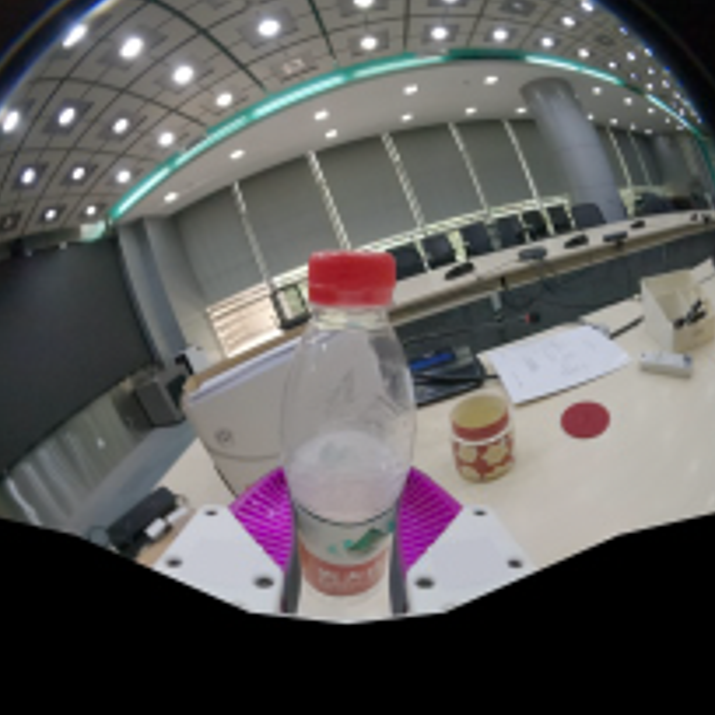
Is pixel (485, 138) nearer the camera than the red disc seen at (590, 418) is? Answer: no
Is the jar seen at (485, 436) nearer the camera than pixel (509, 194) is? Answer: yes
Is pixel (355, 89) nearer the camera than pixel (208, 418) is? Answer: no
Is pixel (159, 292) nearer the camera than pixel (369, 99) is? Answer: no
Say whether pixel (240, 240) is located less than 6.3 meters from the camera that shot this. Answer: yes
